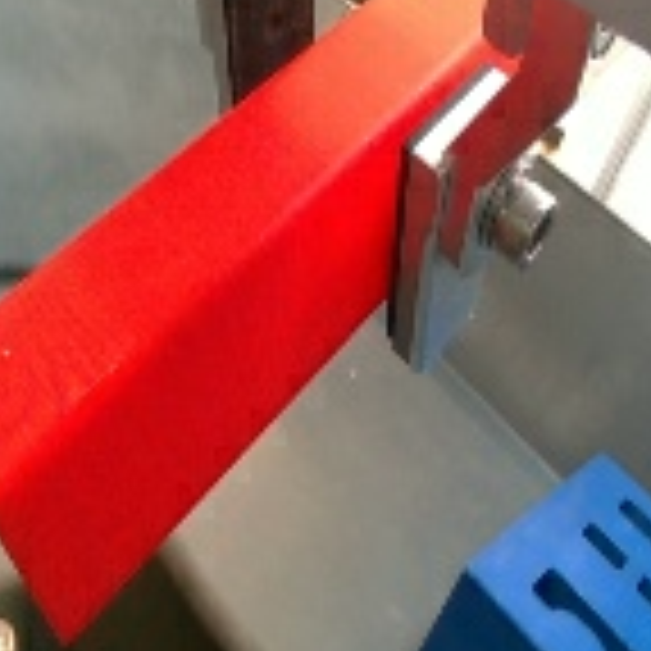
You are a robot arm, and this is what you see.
**Question:** Compared to point (15,439), how much farther from the lens is point (598,106)? Report lengths in centimeters.
**Answer:** 55.2

**Question:** Give the depth of point (284,220) relative to the camera. Report lengths in centimeters.
**Answer:** 10.9

**Question:** Estimate the distance from the camera to point (79,380). Report lengths in centimeters.
**Answer:** 9.6

**Question:** Depth estimate for point (184,79), please. Report lengths in centimeters.
**Answer:** 48.9

**Question:** What's the z-distance of point (393,621) from the camera? Report lengths in centimeters.
**Answer:** 32.8

**Question:** Where along the depth axis is point (216,330), counting from the camera? Report lengths in centimeters.
**Answer:** 10.5

**Question:** I'd like to know the distance between point (216,330) and point (598,106). Report lengths in centimeters.
**Answer:** 61.6

